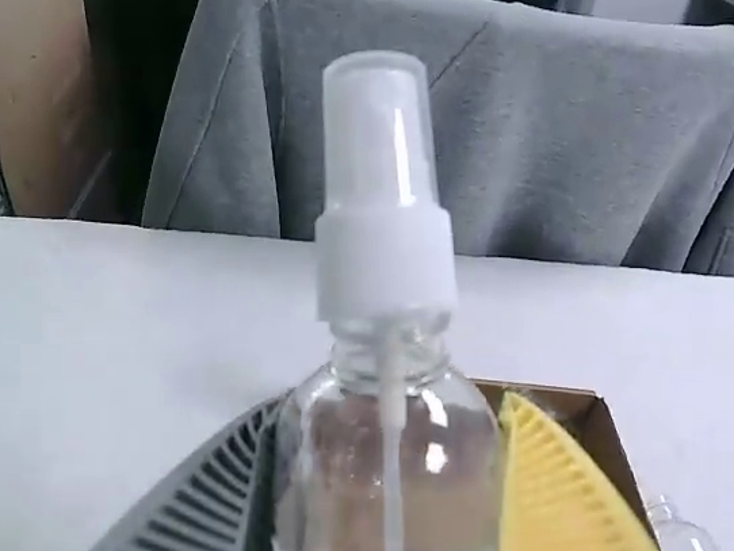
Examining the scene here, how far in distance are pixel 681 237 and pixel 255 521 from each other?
0.549 meters

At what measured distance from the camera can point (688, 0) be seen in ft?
6.359

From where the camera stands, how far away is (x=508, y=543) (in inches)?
3.29

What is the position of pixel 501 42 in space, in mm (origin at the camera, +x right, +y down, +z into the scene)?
(101, -175, 462)

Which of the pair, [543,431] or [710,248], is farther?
[710,248]

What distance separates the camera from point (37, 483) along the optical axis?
310 mm

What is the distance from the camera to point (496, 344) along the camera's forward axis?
0.414 m

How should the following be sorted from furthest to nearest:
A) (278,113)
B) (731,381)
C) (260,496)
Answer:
(278,113) > (731,381) > (260,496)

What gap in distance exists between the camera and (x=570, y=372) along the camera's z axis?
39.8 centimetres

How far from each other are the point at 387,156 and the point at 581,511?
0.197ft

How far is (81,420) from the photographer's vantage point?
342 mm

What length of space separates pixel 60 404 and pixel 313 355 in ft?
0.486

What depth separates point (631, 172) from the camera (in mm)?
508

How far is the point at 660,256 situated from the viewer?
562 millimetres

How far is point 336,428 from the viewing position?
0.101m

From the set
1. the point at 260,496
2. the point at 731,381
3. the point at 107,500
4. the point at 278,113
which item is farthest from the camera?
the point at 278,113

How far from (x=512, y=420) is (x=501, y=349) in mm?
310

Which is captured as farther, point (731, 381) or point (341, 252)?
point (731, 381)

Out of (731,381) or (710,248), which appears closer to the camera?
(731,381)

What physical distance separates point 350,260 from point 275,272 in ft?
1.185

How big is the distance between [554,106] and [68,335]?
0.391 m

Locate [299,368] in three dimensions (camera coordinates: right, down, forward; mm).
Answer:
(-42, 59, 382)

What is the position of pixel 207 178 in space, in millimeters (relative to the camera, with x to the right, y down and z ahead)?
(-143, -88, 552)
